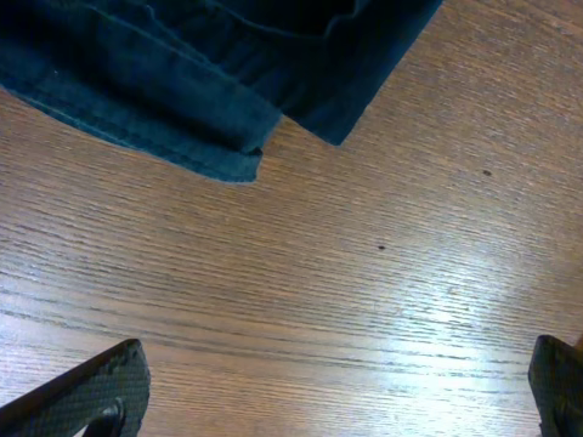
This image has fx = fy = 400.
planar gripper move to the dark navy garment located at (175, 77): 4.2cm left / 6.1cm up
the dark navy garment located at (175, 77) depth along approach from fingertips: 3.5cm
